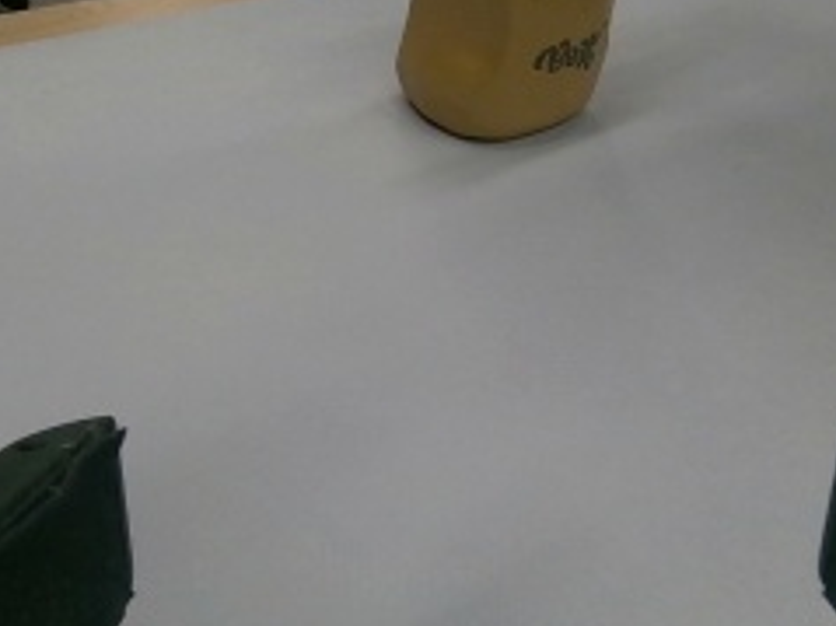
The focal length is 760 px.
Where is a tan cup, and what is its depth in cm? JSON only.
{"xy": [505, 40], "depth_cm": 27.3}
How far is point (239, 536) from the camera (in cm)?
16.9
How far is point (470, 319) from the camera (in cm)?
22.6
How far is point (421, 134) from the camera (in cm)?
30.4
